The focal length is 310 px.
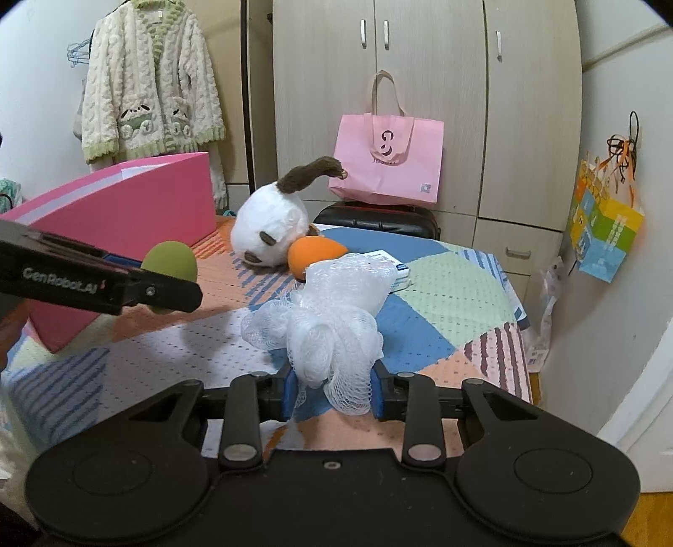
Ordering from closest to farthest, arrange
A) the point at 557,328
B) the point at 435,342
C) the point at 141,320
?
the point at 435,342 → the point at 141,320 → the point at 557,328

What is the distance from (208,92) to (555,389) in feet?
5.229

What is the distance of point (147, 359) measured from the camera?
0.635ft

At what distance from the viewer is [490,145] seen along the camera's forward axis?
0.808m

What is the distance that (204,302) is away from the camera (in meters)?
0.257

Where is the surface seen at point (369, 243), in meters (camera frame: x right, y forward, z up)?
(0.045, 0.358, 0.056)

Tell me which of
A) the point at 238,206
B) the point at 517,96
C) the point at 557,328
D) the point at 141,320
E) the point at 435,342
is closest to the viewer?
the point at 435,342

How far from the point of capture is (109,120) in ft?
2.181

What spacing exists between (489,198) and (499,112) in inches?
11.37

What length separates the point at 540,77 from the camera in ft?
2.072

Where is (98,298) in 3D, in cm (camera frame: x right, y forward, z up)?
(-9.9, 10.7, -0.2)

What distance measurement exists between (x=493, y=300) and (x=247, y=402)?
0.811 ft

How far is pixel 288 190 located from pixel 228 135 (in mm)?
1093

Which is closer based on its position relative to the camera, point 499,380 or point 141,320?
point 499,380

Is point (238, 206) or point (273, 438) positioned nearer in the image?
point (273, 438)

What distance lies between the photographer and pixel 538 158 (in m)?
0.773

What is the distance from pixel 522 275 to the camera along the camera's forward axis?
38.94 inches

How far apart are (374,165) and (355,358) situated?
0.817 metres

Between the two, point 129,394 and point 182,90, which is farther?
point 182,90

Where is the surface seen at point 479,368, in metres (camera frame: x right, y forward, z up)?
(0.099, 0.188, -0.050)

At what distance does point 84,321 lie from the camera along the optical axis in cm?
21.8

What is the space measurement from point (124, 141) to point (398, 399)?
1.081 m

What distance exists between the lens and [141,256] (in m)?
0.282
